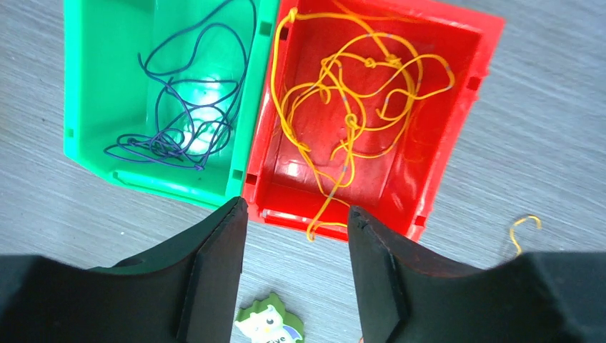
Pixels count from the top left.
What is the distance between the camera and the surface at [42, 215] (millimetres)? Format: JSON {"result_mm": 314}
What is the distance between the camera and the surface at [186, 189] (millimetres)? Format: JSON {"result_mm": 243}
What is the distance between the camera and the surface at [28, 54] (millimetres)? Format: JSON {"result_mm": 263}
What is the distance between the camera and the surface at [295, 259] (millimetres)? Format: JSON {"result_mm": 307}
What is the distance between the camera and the surface at [314, 229] (millimetres)? Format: JSON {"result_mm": 245}
What is the distance between the camera and the surface at [507, 48] (millimetres)? Format: JSON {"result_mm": 235}
Now find how far the surface at [295, 259] is from the surface at [314, 229]. (in millimetres) Format: JSON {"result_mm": 76}
What's the distance from my viewpoint to the surface at [391, 89] (millimetres)? Format: JSON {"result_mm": 246}
